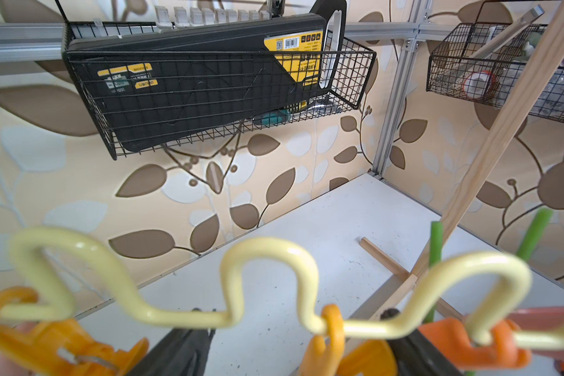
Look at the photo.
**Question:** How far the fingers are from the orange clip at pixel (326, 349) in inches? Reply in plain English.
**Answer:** The orange clip at pixel (326, 349) lies roughly 1.2 inches from the fingertips.

